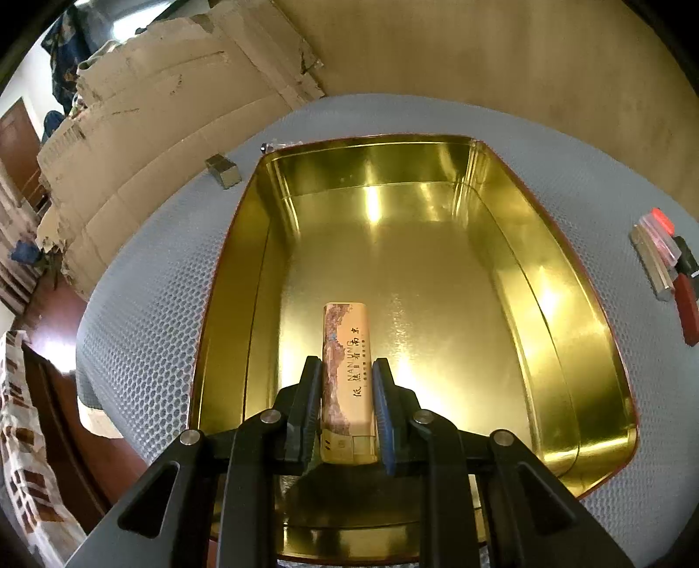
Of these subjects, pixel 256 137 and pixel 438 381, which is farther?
pixel 256 137

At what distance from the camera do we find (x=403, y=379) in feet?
0.41

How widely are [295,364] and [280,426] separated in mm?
67

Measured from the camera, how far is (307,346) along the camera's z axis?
0.14m

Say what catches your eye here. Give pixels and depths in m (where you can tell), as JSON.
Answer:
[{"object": "slim patterned box", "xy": [347, 350], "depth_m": 0.118}, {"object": "small metallic block", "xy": [224, 171], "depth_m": 0.238}, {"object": "open gold-lined tin", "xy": [280, 245], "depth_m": 0.185}, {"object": "small clear bottle", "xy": [271, 147]}]

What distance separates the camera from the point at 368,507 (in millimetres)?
94

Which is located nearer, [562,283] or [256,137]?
[562,283]

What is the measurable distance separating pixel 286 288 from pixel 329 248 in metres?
0.04

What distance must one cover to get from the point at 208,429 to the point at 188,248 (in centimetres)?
16.4

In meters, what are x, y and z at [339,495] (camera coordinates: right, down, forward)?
(-0.003, 0.090, 0.099)

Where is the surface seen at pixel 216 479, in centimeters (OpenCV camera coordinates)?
(-3.9, 5.4, 6.0)

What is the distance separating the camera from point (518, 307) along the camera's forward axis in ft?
0.43

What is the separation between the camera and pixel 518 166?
22.4 centimetres

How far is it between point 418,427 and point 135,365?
7.24 inches

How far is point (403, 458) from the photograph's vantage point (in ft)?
0.20

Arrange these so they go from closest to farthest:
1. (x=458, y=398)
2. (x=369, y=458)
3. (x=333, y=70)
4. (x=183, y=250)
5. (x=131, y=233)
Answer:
(x=369, y=458) → (x=458, y=398) → (x=183, y=250) → (x=131, y=233) → (x=333, y=70)

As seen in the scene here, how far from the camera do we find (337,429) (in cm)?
9.7

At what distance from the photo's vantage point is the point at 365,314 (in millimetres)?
130
